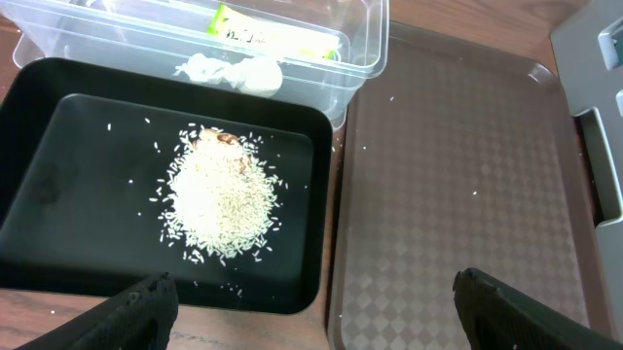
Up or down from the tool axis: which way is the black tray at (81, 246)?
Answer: down
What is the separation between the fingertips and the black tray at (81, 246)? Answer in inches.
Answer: 10.1 in
